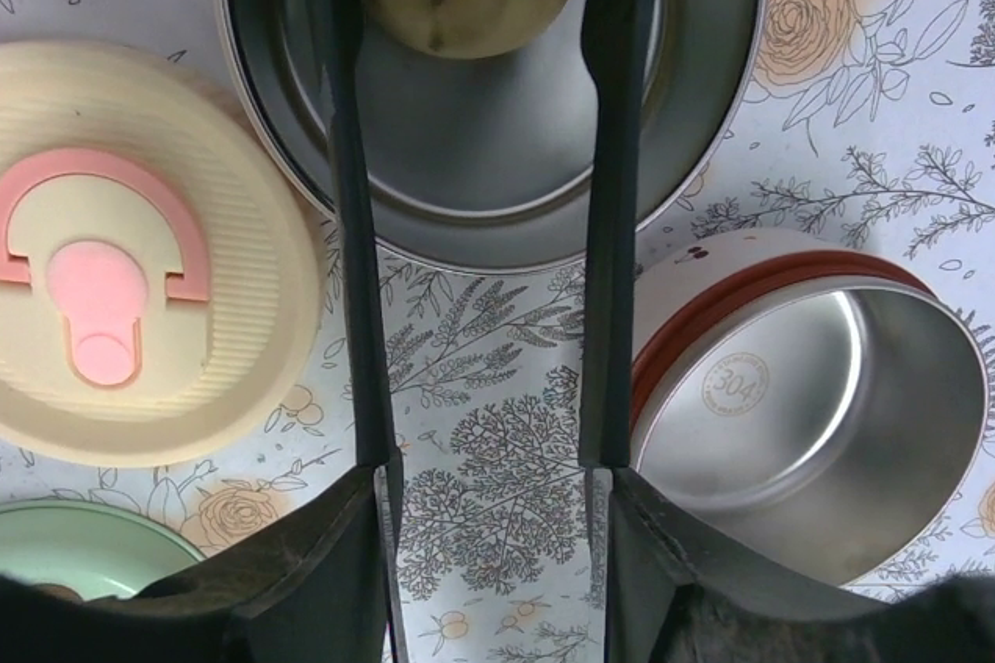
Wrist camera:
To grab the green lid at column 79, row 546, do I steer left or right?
left
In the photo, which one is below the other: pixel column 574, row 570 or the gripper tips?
pixel column 574, row 570
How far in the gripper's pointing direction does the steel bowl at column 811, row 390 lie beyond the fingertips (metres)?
0.072 metres
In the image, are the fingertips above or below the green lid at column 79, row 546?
above
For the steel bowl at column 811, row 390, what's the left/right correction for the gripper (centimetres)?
11.3 centimetres right
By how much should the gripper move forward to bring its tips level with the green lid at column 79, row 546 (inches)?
0.6 inches
